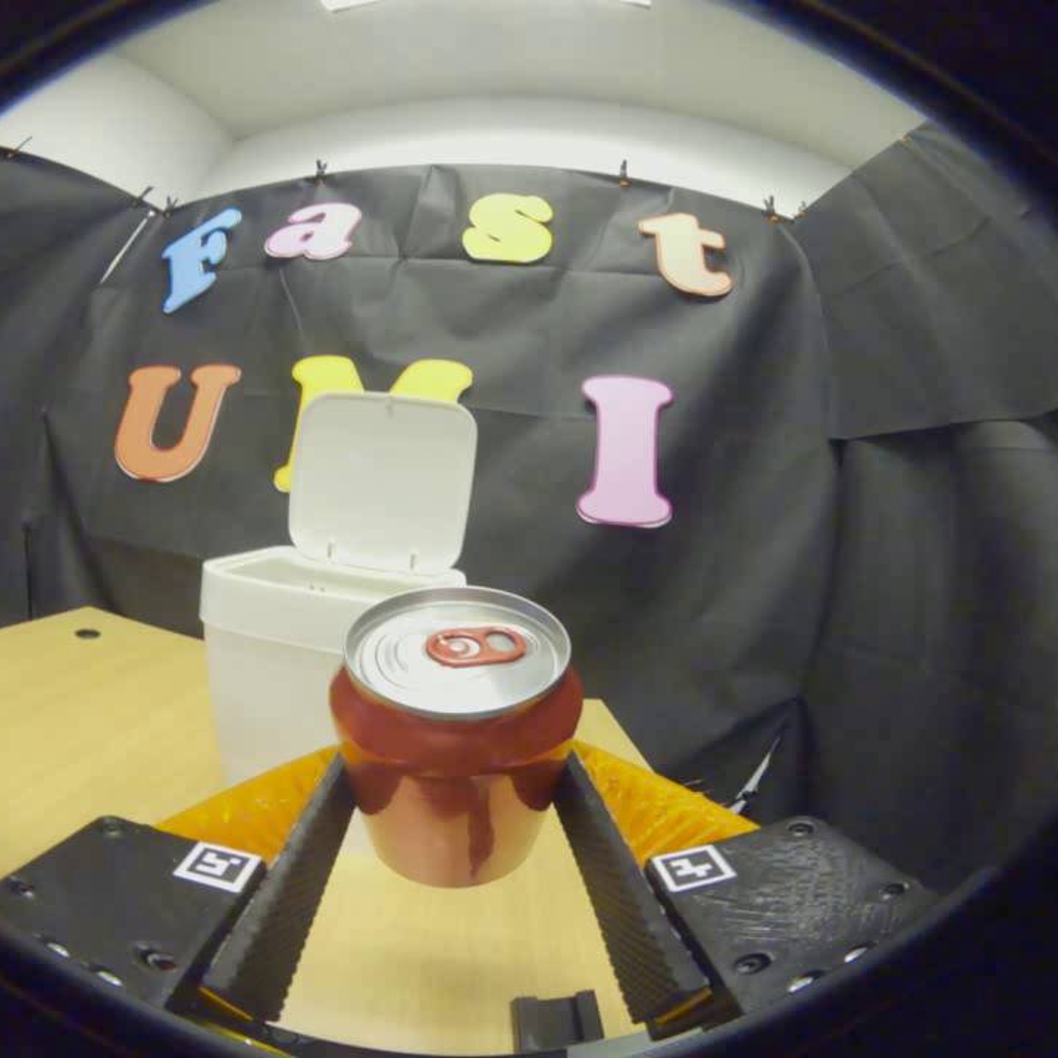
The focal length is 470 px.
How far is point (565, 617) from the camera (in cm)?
80.6
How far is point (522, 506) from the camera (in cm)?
80.6
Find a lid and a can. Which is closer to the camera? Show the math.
Lid: pixel (379, 445), depth: about 47.7 cm
Can: pixel (459, 681), depth: about 10.0 cm
Compare the depths: 10.0 < 47.7
Answer: can
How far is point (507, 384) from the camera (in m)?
0.814
